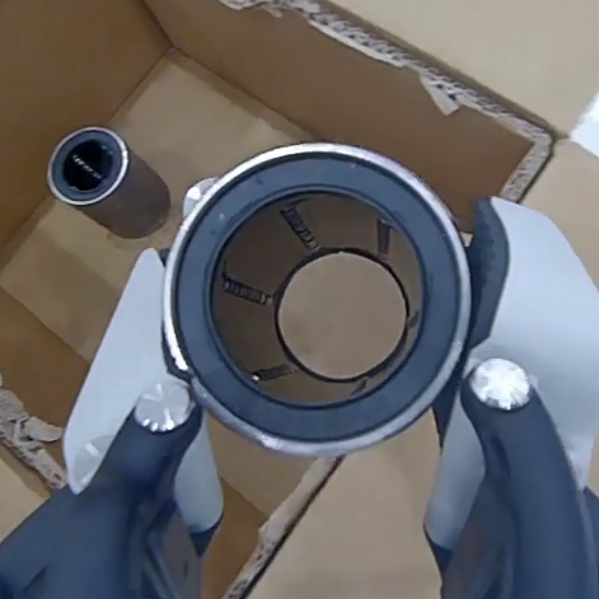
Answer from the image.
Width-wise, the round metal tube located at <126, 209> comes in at 4.6 cm.
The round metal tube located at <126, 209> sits 37.7 cm from the camera.
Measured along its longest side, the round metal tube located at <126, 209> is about 7.9 cm.
